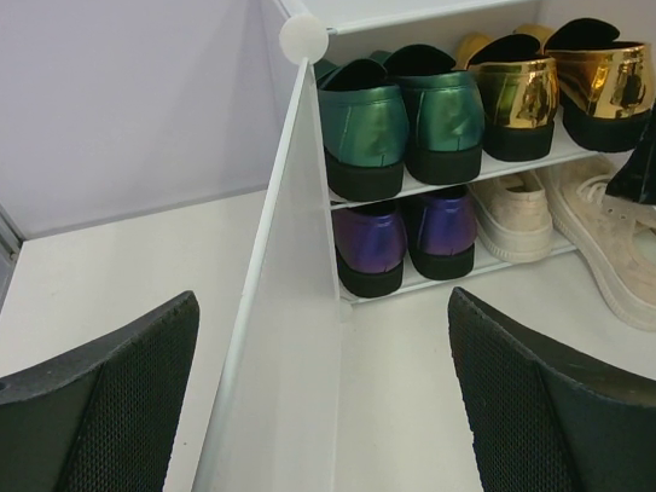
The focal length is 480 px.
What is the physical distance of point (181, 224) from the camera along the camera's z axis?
69.5 cm

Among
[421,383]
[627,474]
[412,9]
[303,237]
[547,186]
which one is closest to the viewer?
[627,474]

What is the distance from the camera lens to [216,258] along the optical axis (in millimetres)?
640

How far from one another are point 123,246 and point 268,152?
25.4cm

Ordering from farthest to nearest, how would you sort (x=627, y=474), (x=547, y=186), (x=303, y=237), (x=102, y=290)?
(x=102, y=290) → (x=547, y=186) → (x=303, y=237) → (x=627, y=474)

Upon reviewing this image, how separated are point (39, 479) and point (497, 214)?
54.9 cm

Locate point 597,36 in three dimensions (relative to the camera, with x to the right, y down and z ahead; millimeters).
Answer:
(291, -226, 507)

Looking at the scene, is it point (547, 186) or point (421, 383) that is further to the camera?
point (547, 186)

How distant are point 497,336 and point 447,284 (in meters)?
0.485

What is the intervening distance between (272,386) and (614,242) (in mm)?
494

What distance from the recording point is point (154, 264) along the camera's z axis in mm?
642

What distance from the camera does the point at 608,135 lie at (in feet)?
1.575

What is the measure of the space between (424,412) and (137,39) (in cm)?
55.1

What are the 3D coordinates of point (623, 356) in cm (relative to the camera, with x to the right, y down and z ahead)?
(30.9, 11.5, 49.4)

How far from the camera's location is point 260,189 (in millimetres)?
769

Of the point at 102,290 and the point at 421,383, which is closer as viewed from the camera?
the point at 421,383

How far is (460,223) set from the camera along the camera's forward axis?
0.526 meters

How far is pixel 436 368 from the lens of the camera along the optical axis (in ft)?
1.643

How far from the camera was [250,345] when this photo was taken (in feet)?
0.510

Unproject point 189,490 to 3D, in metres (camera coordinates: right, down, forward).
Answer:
(-0.129, 0.226, 0.437)

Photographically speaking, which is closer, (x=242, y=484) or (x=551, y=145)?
(x=242, y=484)

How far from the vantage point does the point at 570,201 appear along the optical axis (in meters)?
0.558

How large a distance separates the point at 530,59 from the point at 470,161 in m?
0.133
